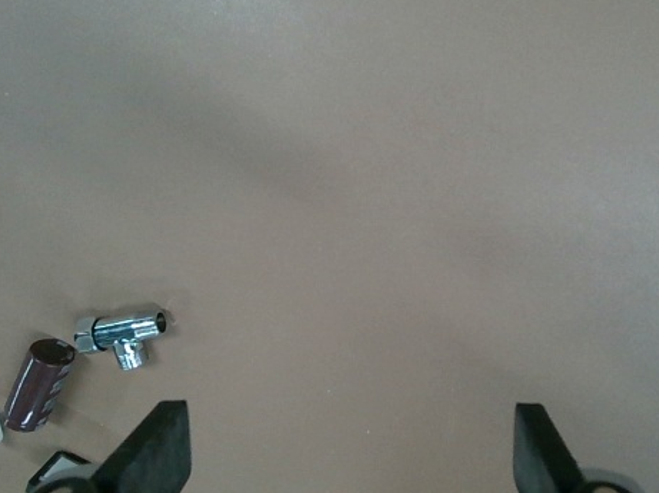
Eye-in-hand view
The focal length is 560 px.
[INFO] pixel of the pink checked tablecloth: not in view
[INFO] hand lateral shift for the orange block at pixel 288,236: orange block not visible
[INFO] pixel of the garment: no garment in view
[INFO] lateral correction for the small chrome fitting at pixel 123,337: left by 0.170 m
